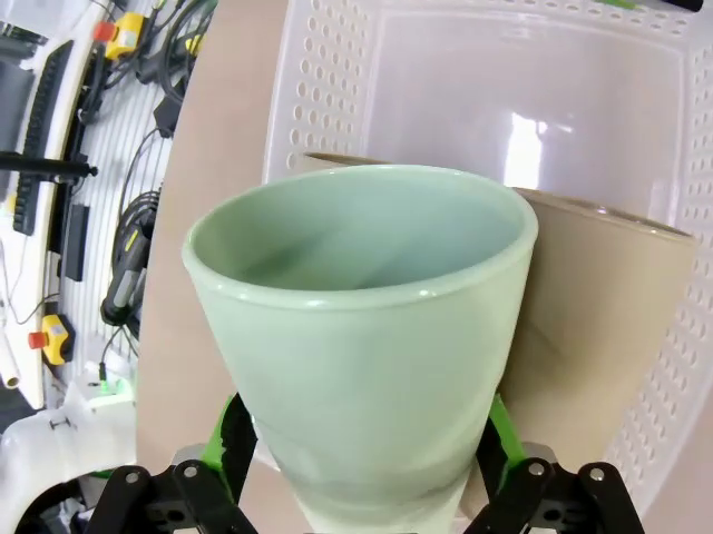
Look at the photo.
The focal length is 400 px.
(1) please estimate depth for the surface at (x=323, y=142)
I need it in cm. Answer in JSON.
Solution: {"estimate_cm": 21.1}
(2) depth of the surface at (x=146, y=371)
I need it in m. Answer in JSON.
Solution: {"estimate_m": 0.367}
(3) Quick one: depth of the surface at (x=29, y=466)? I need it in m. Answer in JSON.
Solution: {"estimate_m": 0.391}
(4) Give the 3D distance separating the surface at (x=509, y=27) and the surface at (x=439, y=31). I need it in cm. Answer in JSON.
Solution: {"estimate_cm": 4.8}
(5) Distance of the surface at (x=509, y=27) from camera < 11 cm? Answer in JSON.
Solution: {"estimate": false}
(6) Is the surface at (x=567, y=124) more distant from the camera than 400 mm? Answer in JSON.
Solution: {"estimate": false}
